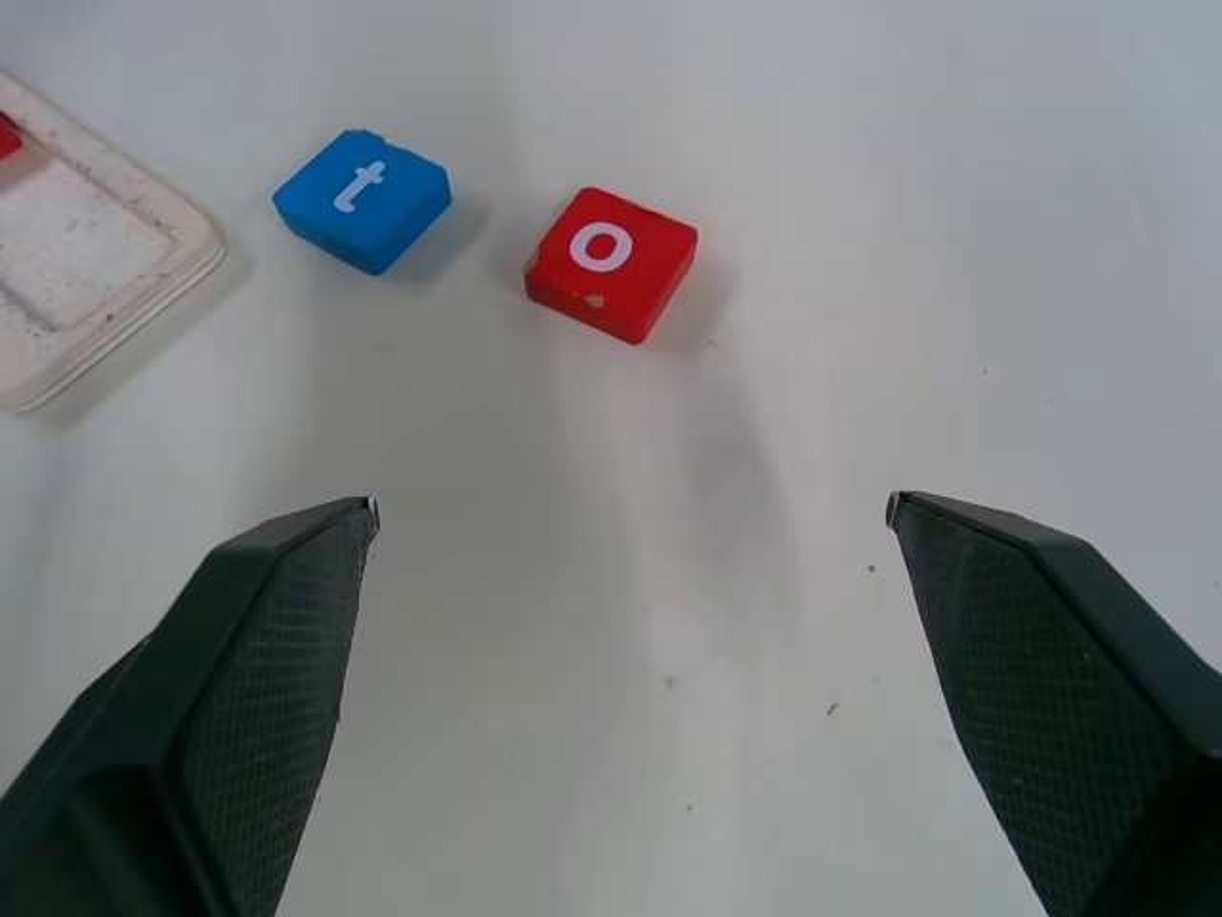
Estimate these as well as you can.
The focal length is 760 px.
Input: Hey, how wide's the red tile seen at 613,258?
Output: Around 0.034 metres
